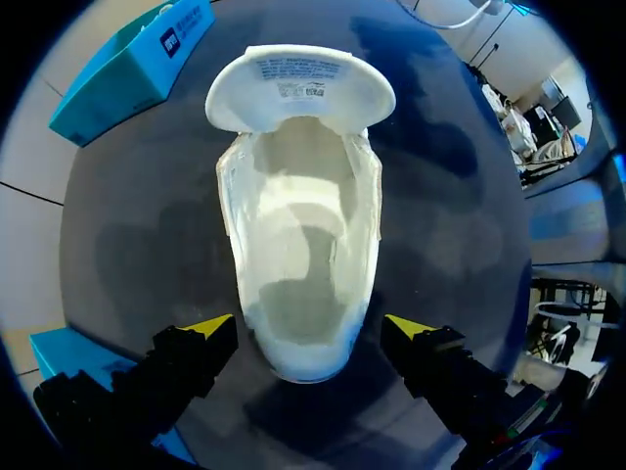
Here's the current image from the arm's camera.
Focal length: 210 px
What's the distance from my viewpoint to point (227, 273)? 19.9cm
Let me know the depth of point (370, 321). 19.8cm
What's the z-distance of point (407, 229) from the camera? 20.9cm
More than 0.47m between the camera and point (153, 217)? no
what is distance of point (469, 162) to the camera 22.4cm
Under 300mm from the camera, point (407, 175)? yes
